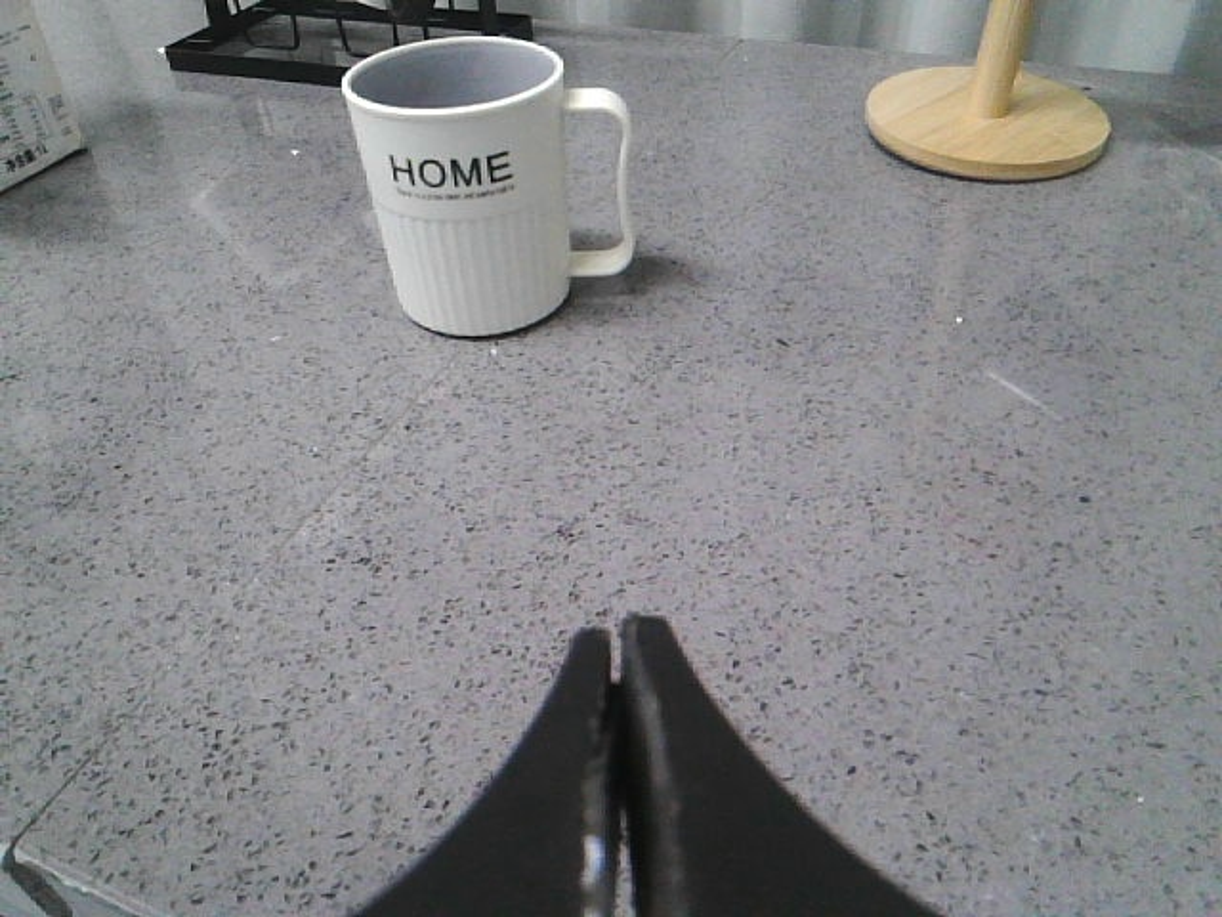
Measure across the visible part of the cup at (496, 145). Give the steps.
Actual span ≈ 11.1 cm
Endpoints: (467, 37), (543, 318)
Span in the image = √((543 - 467)² + (318 - 37)²) = 291 px
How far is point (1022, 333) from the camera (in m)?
0.369
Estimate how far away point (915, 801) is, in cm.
22.1
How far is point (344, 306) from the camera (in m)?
0.408
